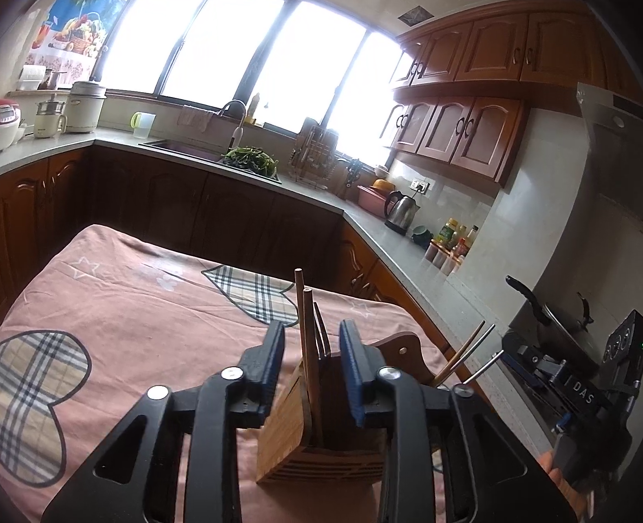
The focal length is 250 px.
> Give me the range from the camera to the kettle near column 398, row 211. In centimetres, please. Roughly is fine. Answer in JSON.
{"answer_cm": 143}
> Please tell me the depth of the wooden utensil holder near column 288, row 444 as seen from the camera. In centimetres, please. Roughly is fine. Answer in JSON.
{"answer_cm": 14}
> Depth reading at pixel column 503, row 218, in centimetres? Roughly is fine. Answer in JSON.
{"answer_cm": 77}
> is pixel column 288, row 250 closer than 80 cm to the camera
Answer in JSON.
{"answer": false}
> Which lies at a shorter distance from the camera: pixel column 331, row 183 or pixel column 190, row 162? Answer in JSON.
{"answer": "pixel column 190, row 162"}
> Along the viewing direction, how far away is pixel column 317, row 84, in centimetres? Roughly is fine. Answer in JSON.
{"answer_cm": 159}
